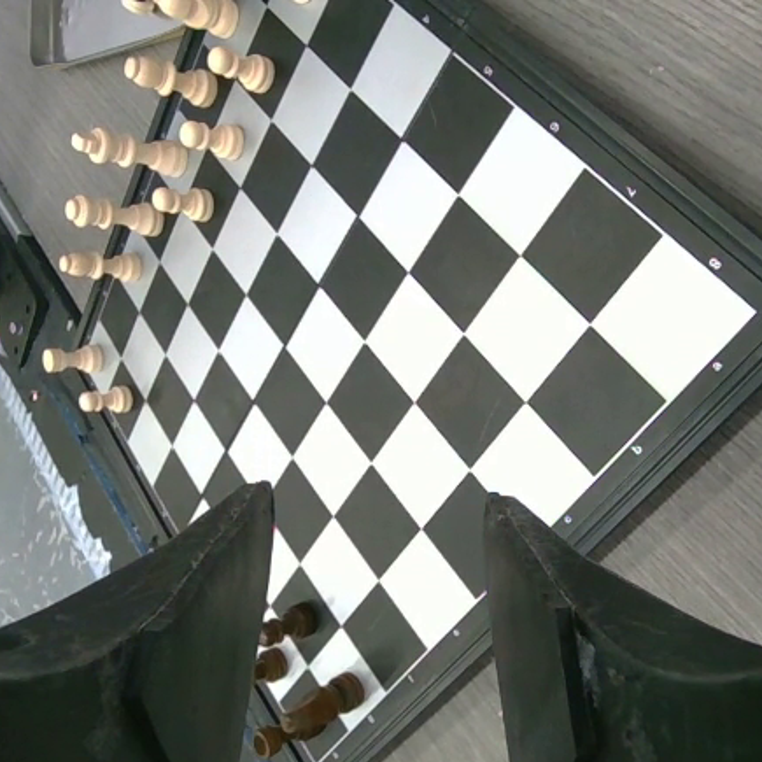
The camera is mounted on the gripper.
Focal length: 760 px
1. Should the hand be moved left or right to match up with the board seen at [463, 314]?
right
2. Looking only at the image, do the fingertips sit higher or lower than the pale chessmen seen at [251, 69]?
lower
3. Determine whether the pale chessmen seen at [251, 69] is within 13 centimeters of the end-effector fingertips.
no
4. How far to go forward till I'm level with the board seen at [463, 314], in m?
0.125
